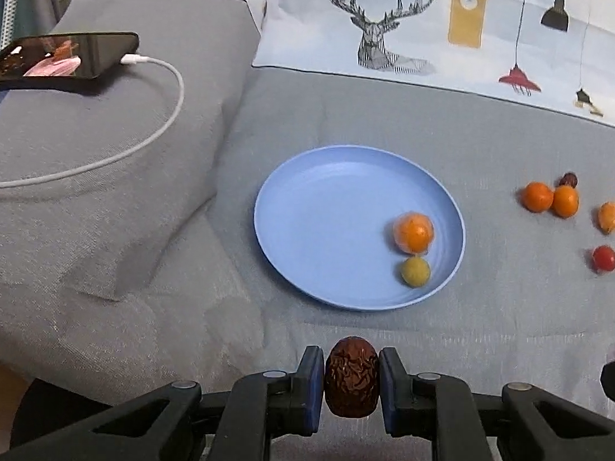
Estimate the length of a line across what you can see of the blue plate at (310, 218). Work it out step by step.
Real size ≈ 19.6 cm
Edge pixels: (254, 228), (465, 228)
Apparent size = 465 - 254 = 211 px
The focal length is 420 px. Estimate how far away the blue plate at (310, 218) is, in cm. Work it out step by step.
Depth = focal length · real size / apparent size = 420 · 19.6 / 211 = 39.0 cm
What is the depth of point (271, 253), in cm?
35.2
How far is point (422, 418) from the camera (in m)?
0.094
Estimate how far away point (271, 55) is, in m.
0.564
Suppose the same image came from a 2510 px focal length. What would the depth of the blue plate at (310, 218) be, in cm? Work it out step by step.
Depth = focal length · real size / apparent size = 2510 · 19.6 / 211 = 233.2 cm
